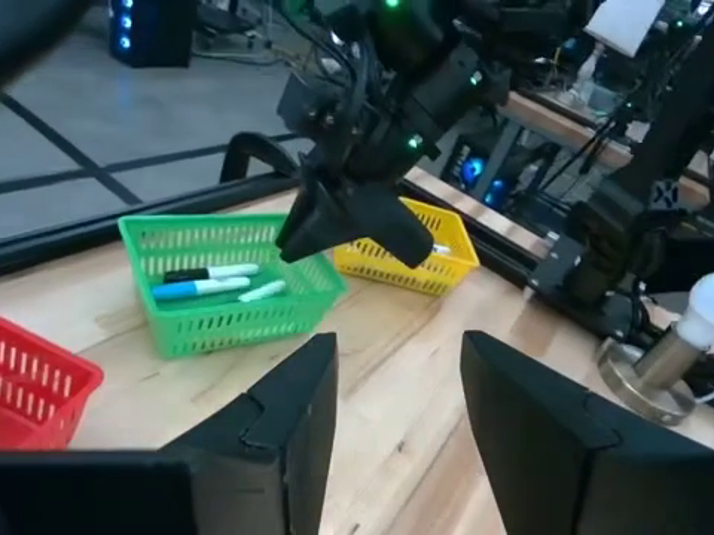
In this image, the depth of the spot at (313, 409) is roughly 7.4cm.
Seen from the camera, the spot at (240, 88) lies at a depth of 357.5cm.
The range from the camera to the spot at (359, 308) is 46.6cm.
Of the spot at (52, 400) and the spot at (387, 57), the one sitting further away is the spot at (387, 57).
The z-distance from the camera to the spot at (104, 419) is 29.3cm.
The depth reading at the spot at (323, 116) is 31.0cm.
